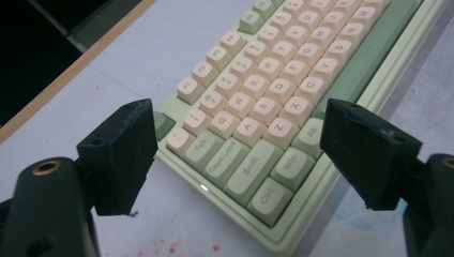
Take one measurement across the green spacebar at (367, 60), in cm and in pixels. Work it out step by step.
Real size ~ 1.7 cm
Edge pixels: (355, 52), (377, 67)
Apparent size = sqrt((377 - 355)**2 + (67 - 52)**2) = 27 px
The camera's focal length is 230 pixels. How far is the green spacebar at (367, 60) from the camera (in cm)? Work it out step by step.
Distance = focal length * real size / apparent size = 230 * 1.7 / 27 = 14.5 cm
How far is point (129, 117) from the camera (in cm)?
8.5
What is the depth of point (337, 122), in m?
0.091
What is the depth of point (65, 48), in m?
1.372
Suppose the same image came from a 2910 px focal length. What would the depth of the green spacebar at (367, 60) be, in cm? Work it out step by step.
Distance = focal length * real size / apparent size = 2910 * 1.7 / 27 = 183.2 cm
